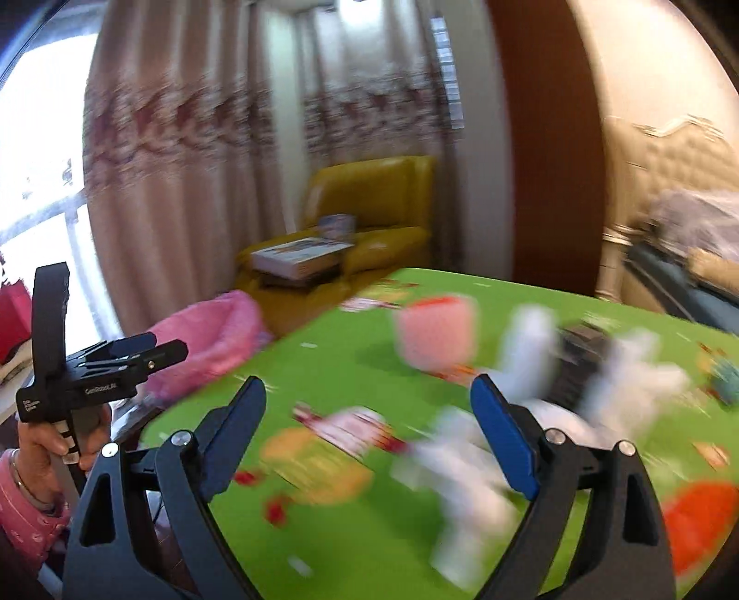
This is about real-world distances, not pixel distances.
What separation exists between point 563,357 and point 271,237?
1.77 metres

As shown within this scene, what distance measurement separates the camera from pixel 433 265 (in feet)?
6.04

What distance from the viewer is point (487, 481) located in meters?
0.13

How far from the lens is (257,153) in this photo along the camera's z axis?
4.827ft

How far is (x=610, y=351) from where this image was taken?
6.54 inches

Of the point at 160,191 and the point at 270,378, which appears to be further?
the point at 160,191

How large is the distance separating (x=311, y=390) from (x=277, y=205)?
159.5cm

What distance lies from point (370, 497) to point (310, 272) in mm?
1074

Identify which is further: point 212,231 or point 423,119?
point 423,119

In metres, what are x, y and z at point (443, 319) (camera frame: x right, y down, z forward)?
(0.078, 0.016, 0.294)

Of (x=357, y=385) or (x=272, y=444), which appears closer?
(x=272, y=444)

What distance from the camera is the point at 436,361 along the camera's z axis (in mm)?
301

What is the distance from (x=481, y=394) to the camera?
0.10 m

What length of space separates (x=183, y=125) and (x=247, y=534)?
1645 mm

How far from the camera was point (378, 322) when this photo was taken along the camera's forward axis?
434 millimetres

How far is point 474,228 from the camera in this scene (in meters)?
1.49

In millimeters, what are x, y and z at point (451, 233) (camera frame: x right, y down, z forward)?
(517, -439, 1701)
